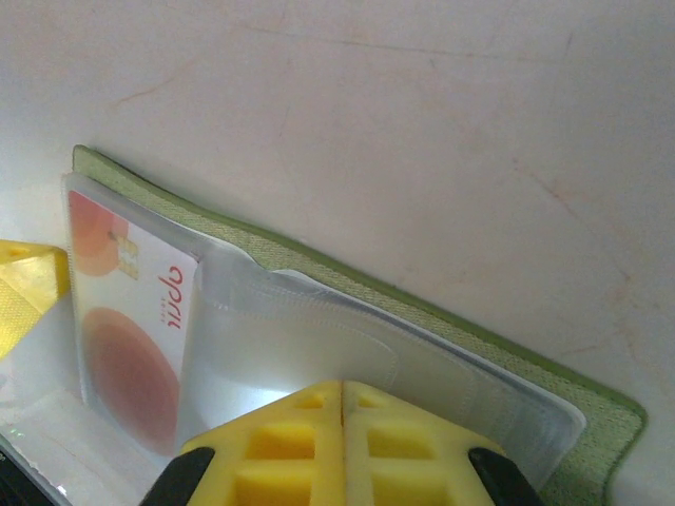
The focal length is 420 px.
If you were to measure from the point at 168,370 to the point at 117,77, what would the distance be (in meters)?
0.08

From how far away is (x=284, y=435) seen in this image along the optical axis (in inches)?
2.88

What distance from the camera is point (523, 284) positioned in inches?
2.86

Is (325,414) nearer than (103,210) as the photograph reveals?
Yes

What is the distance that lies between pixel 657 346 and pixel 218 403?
97 mm

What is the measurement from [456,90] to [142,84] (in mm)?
83

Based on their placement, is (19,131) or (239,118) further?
(19,131)

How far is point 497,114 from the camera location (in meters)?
0.07

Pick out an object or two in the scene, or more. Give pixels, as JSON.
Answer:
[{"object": "clear plastic sleeve", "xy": [317, 337]}]

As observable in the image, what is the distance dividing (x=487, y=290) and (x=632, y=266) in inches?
0.89

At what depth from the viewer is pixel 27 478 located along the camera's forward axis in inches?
11.48

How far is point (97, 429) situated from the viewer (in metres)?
0.20

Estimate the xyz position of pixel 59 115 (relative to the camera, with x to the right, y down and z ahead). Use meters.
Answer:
(-0.089, -0.045, 0.133)

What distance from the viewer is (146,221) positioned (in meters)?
0.11

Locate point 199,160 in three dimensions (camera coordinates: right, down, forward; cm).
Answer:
(-3.5, -2.4, 10.6)

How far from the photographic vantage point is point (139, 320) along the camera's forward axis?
0.12m

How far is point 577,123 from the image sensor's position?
6.2cm

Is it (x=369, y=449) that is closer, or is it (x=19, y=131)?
(x=369, y=449)
